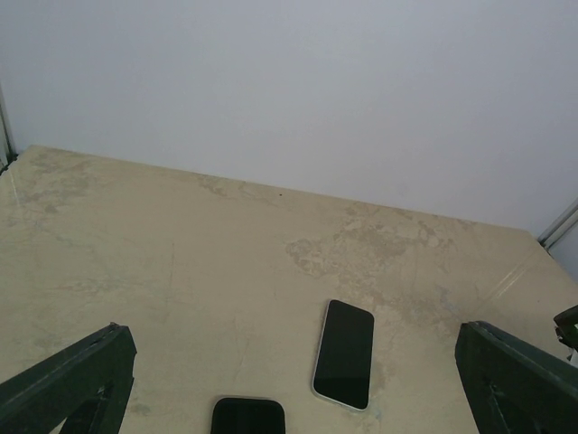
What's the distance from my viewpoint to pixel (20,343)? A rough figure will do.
Approx. 14 inches
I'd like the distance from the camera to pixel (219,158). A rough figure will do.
Approx. 26 inches
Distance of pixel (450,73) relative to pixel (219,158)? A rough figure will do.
Approx. 17 inches
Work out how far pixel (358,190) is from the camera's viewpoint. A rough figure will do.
Approx. 29 inches
